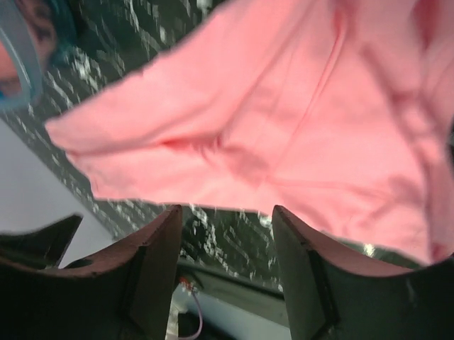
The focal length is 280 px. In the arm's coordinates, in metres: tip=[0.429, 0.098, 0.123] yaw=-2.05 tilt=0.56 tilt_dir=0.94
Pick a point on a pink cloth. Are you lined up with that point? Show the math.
Pink cloth: pixel (309, 106)
Where the gripper would land: (299, 113)
Offset right in the picture ≈ 0.007 m
Offset up in the picture ≈ 0.009 m
Picture right, in the arm's axes = (cos(yaw), sin(yaw)) = (cos(-2.05), sin(-2.05)) = (-0.461, -0.887)
Picture up, in the arm's axes = (-sin(yaw), cos(yaw)) = (0.887, -0.461)
Move = offset right × picture right + offset up × picture up = 0.007 × (-0.461, -0.887) + 0.009 × (0.887, -0.461) = (0.005, -0.010) m
Goal = tip + move = (0.429, 0.098) + (0.005, -0.010) = (0.434, 0.088) m
Distance to move = √(0.005² + (-0.010)²) = 0.011 m
Lined up (within 0.02 m)? 0.011 < 0.02, so yes
